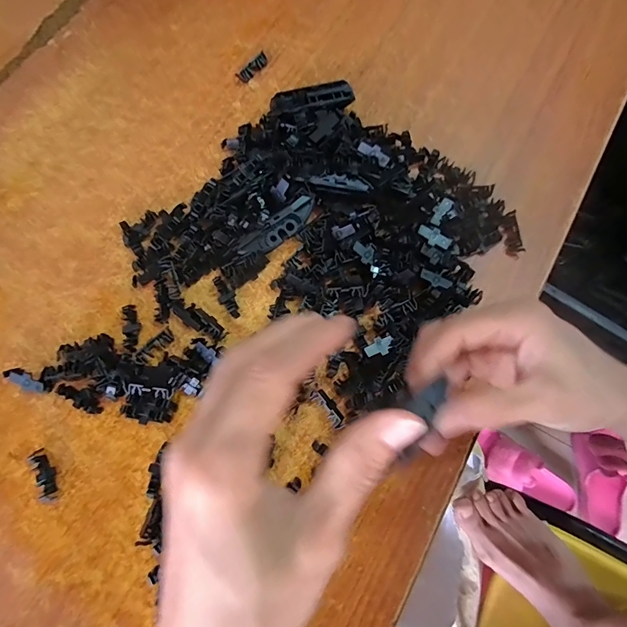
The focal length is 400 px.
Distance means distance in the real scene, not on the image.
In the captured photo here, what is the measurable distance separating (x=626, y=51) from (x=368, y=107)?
0.833 feet

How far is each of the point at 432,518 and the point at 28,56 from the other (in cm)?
53.0

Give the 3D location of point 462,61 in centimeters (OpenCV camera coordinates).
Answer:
(14.1, -23.8, 37.5)

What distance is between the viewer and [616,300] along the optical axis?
2.239ft

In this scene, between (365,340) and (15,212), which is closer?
(365,340)

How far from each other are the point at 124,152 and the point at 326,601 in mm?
383

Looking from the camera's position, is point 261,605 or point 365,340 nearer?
point 261,605

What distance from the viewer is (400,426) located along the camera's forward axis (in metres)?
0.14

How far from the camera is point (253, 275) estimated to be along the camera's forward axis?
12.24 inches

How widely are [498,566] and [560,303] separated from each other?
39.8cm

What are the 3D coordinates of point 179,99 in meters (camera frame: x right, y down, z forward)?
(-0.123, -0.197, 0.365)

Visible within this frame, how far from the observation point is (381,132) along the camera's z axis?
0.35m

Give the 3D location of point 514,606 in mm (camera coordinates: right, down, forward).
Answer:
(218, 318, 431)

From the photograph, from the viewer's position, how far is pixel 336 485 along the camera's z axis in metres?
0.13

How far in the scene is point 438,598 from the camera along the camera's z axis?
472 millimetres

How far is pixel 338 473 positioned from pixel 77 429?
0.23 m

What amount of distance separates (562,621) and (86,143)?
0.62 meters

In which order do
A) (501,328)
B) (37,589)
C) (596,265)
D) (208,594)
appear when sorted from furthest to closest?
(596,265)
(37,589)
(501,328)
(208,594)

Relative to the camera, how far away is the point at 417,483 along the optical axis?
0.28 meters

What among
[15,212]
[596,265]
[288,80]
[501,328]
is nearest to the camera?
[501,328]

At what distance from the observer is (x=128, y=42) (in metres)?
0.38

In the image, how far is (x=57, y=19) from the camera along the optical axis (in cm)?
38.9

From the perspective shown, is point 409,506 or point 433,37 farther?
point 433,37
